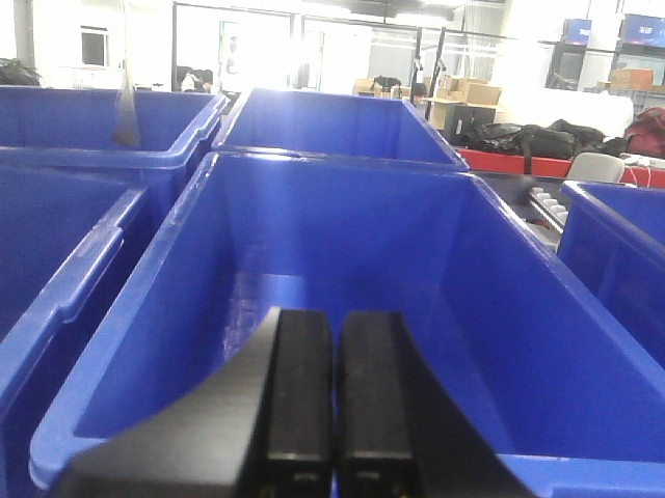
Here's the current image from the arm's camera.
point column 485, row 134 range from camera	107.9 in
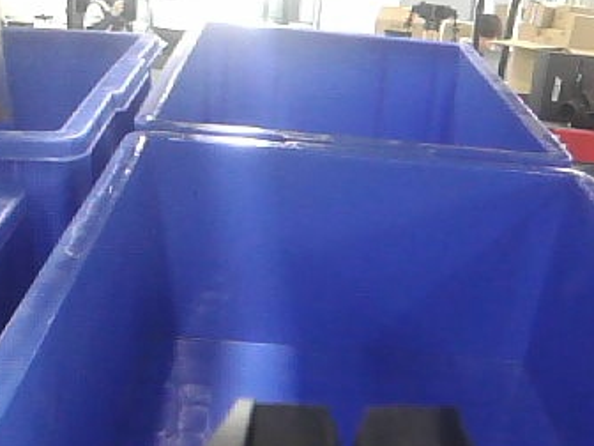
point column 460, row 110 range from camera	39.8 in
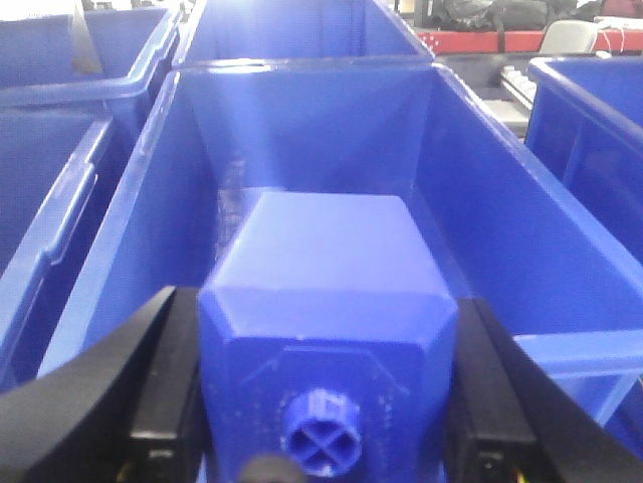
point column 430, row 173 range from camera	25.5 in
